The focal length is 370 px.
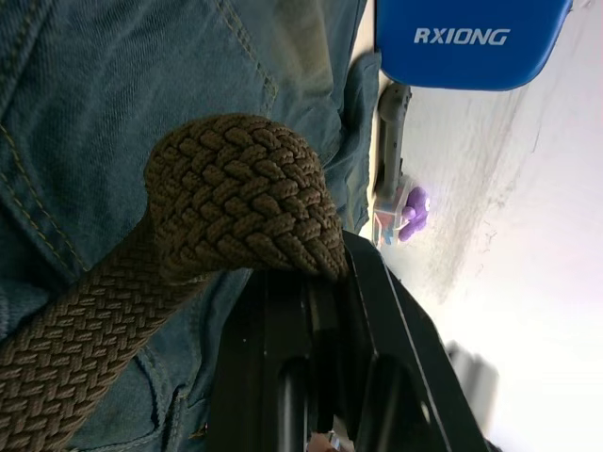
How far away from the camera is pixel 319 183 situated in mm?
72

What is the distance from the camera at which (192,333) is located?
7.11 inches

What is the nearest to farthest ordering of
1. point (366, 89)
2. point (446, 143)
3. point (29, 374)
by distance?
point (29, 374) → point (366, 89) → point (446, 143)

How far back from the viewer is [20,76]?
95 millimetres

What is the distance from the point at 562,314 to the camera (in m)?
0.85

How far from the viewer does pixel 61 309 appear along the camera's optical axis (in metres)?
0.09

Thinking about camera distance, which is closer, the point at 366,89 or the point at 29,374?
the point at 29,374

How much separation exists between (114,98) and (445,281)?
3.187 ft

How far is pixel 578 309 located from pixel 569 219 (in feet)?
0.90

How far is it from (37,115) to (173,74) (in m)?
0.05

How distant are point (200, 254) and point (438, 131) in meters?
0.65

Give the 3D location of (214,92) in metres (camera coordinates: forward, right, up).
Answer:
(0.157, -0.037, 0.056)

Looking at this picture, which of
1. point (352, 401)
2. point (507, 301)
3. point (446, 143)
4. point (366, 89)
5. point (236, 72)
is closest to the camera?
point (352, 401)

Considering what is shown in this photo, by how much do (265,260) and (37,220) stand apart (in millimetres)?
82

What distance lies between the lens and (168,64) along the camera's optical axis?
13.3cm

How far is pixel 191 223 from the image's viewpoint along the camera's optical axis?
0.07 meters

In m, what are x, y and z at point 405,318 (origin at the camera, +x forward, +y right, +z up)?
(0.063, 0.018, -0.016)

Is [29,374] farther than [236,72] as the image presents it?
No

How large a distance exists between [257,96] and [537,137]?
1.906 feet

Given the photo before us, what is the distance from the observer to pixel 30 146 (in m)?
0.10

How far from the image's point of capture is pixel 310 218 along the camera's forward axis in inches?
2.66

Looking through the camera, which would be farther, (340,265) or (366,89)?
(366,89)

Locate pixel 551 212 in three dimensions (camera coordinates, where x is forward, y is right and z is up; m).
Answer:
(0.680, 0.468, 0.023)
